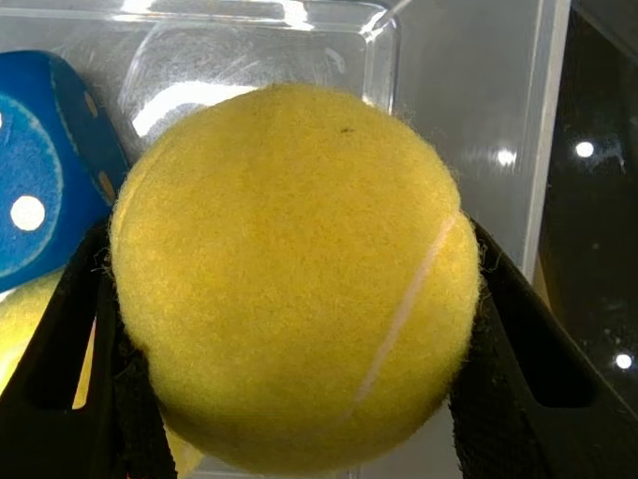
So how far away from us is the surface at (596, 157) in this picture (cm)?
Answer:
The depth is 20.2 cm.
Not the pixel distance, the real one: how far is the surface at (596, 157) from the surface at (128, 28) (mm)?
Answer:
It's about 147 mm.
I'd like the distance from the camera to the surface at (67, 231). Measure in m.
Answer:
It's 0.139 m away.
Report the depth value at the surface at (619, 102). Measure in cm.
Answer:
It's about 20.0 cm away.
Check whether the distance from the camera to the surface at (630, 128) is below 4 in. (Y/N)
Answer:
N
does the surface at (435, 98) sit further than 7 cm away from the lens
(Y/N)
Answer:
Y
